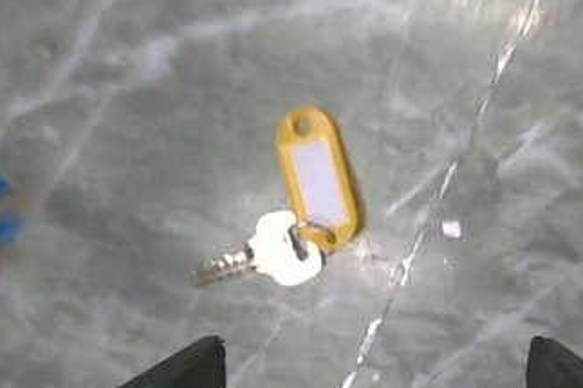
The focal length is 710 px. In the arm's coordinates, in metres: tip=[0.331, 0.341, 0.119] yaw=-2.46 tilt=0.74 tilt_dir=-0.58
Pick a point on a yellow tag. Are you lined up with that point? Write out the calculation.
Yellow tag: at (311, 157)
Spot straight below the gripper: (463, 273)
Gap right in the picture ≈ -0.052 m
Gap up in the picture ≈ 0.039 m
Picture right, in the arm's axes = (cos(yaw), sin(yaw)) = (cos(-2.46), sin(-2.46)) = (-0.777, -0.630)
Picture up, in the arm's axes = (-sin(yaw), cos(yaw)) = (0.630, -0.777)
Move = gap right * picture right + gap up * picture up = -0.052 * (-0.777, -0.630) + 0.039 * (0.630, -0.777) = (0.065, 0.002) m
Goal = tip + move = (0.331, 0.341) + (0.065, 0.002) = (0.396, 0.343) m
Length of the move = sqrt(0.065^2 + 0.002^2) = 0.065 m
Lined up (within 0.02 m)? 0.065 >= 0.02, so no
